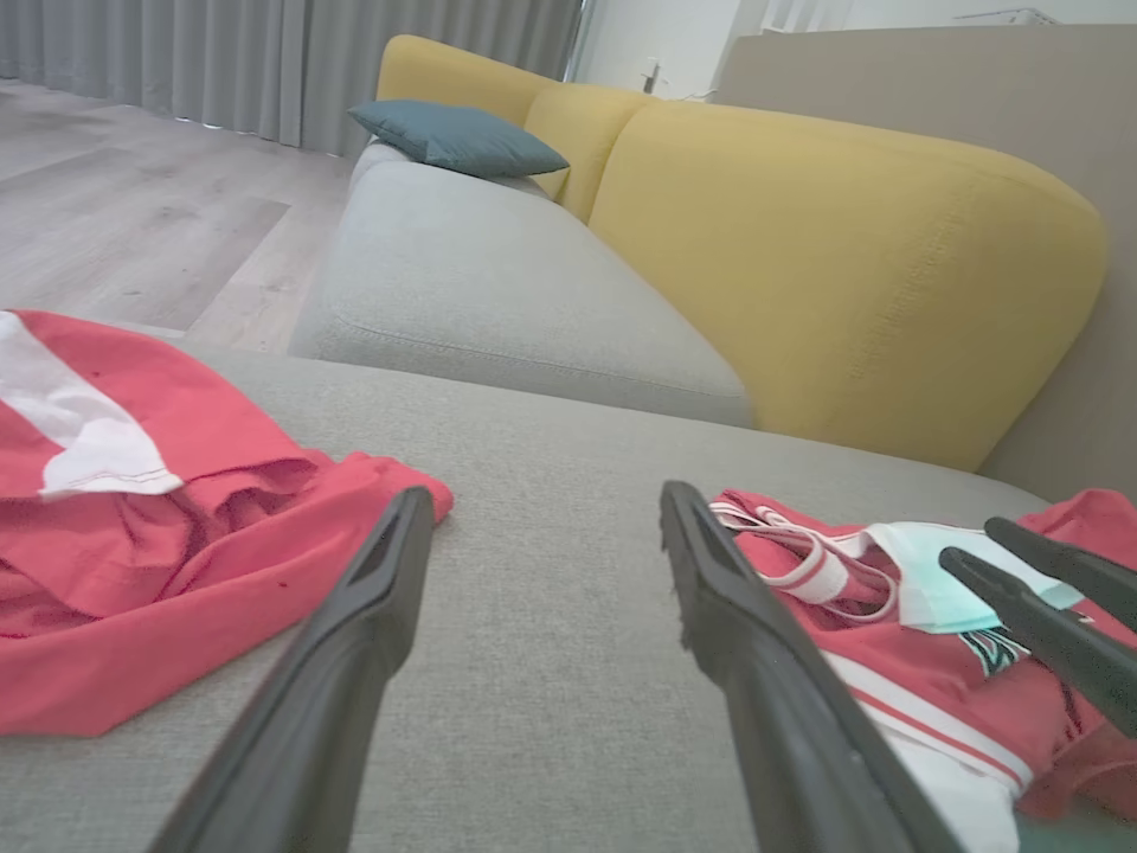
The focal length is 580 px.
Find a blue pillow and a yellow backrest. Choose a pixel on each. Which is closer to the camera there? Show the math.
Blue pillow: at (453, 135), depth ≈ 153.1 cm
Yellow backrest: at (850, 262), depth ≈ 68.0 cm
Comparison: 68.0 < 153.1
Closer: yellow backrest
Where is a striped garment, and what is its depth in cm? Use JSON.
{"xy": [21, 570], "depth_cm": 17.7}
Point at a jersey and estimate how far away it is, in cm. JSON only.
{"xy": [922, 662], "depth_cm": 24.6}
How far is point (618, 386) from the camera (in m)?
0.67
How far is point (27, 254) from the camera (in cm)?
123.3
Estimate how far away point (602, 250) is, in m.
1.18
